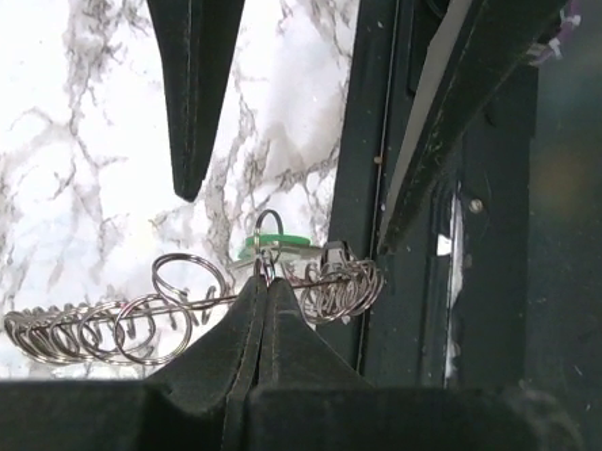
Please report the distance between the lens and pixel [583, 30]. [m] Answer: 0.480 m
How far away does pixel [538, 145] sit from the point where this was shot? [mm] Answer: 445 mm
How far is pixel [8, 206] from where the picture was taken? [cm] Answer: 36.0 cm
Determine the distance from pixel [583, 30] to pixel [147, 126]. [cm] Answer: 39.5 cm
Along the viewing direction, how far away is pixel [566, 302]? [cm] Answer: 41.8 cm
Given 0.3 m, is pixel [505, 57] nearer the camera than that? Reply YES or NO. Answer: YES
